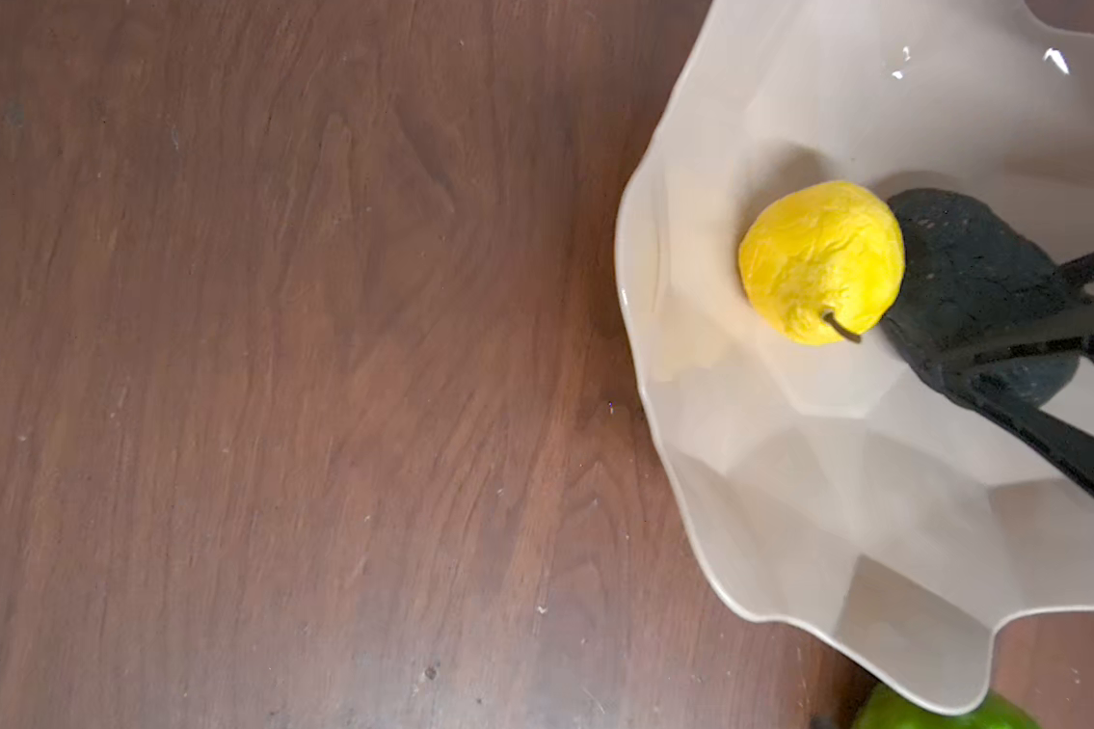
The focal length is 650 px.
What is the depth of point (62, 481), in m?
0.196
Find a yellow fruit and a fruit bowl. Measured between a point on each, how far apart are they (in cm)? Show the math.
Yellow fruit: pixel (818, 252), depth ≈ 23.2 cm
Fruit bowl: pixel (883, 525), depth ≈ 25.7 cm
Offset across the image ≈ 10.3 cm
Depth offset = 25.7 - 23.2 = 2.5 cm
Distance = √(offset across the image² + depth offset²) = √(10.3² + 2.5²) = 10.6 cm
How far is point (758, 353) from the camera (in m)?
0.260
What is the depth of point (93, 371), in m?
0.198
